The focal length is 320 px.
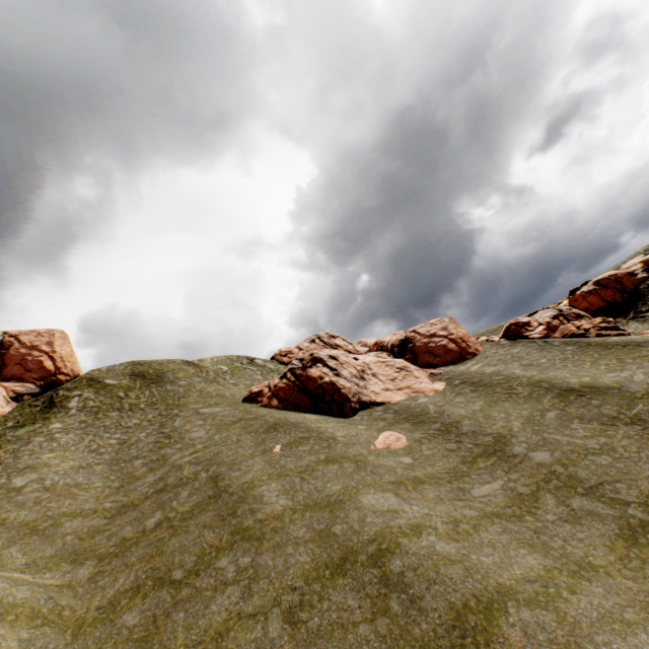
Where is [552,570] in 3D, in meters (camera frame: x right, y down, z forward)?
(7.09, 7.66, 10.11)

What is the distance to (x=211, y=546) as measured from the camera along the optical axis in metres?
13.0

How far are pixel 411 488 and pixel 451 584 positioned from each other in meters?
5.54

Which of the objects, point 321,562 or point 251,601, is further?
point 321,562

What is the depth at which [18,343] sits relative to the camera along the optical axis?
1508 inches

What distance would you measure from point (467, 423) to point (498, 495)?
654 cm

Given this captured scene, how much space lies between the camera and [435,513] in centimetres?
1323

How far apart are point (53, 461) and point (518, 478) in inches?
1144

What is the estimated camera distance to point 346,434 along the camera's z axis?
22062 millimetres

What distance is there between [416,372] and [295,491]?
731 inches

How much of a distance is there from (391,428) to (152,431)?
19.9 meters

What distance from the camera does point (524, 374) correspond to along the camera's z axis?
2517cm

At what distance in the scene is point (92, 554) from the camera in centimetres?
1407

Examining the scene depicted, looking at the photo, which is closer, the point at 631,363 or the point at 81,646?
the point at 81,646

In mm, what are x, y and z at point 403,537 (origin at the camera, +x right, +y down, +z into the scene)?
(2808, 7627, 11594)

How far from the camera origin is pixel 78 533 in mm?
15297

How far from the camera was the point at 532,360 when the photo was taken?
27641 mm

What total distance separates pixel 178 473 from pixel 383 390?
57.2 ft

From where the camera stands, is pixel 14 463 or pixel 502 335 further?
pixel 502 335

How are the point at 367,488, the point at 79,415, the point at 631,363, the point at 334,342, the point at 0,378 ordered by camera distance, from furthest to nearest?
the point at 334,342
the point at 0,378
the point at 79,415
the point at 631,363
the point at 367,488

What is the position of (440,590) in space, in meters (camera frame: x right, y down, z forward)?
(3.42, 7.84, 9.56)

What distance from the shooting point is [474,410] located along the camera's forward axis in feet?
72.5

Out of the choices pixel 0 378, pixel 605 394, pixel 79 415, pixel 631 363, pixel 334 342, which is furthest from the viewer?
pixel 334 342
